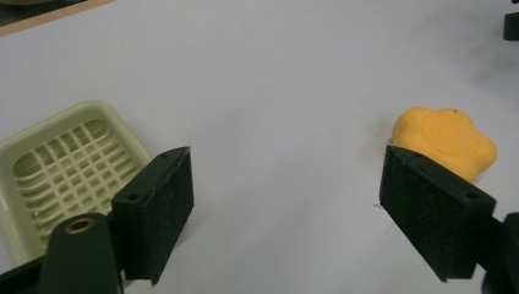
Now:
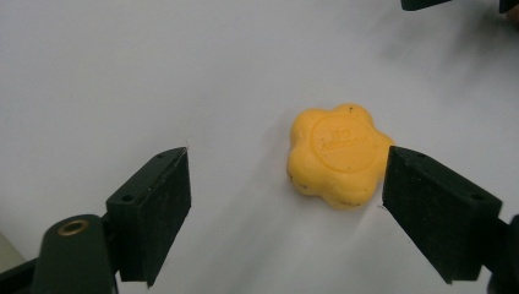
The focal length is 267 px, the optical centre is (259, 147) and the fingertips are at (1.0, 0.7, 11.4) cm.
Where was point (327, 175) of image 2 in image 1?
[436, 156]
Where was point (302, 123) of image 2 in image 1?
[412, 115]
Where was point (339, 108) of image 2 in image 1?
[444, 109]
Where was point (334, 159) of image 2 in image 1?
[442, 145]
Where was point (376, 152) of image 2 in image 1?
[478, 146]
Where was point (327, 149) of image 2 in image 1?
[435, 137]
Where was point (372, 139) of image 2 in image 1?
[475, 136]
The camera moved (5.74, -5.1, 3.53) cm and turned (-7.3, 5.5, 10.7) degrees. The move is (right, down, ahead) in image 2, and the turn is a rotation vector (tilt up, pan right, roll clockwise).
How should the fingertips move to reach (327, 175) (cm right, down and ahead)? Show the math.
Same point in image 1: (436, 156)
Lens distortion: small
Corrected for the turn = (436, 156) rotated by (7.3, -5.5, -10.7) degrees = (399, 93)
Shift in y = 93 - 175 = -82 px
Pixels from centre = 93 - 147 = -54 px
Depth = (focal length * move down - pixels from centre * move ahead) / shift = (267 * (-5.1) - (-54) * 3.53) / (-82) = (-1361.7 - (-190.62)) / (-82) = -1171.08 / (-82) = 14.3 cm
Right of the camera = (x - centre x) * depth / focal length = (327 - 259) * 14.3 / 267 = 3.6 cm
Down from the camera = (y - centre y) * depth / focal length = (175 - 147) * 14.3 / 267 = 1.5 cm
Offset = (right, down, depth) - fingertips = (3.6, 1.5, 14.3) - (1.0, 0.7, 11.4) = (2.6, 0.8, 2.9) cm
Between the fingers? no
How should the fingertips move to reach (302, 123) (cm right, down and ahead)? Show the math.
Same point in image 1: (412, 115)
Lens distortion: small
Corrected for the turn = (412, 115) rotated by (7.3, -5.5, -10.7) degrees = (372, 57)
Shift in x = 372 - 302 = 70 px
Pixels from centre = 372 - 259 = 113 px
Depth = (focal length * move right - pixels from centre * move ahead) / shift = (267 * 5.74 - 113 * 3.53) / 70 = (1532.58 - 398.89) / 70 = 1133.69 / 70 = 16.2 cm
Right of the camera = (x - centre x) * depth / focal length = (302 - 259) * 16.2 / 267 = 2.6 cm
Down from the camera = (y - centre y) * depth / focal length = (123 - 147) * 16.2 / 267 = -1.5 cm
Offset = (right, down, depth) - fingertips = (2.6, -1.5, 16.2) - (1.0, 0.7, 11.4) = (1.6, -2.2, 4.8) cm
Between the fingers? no
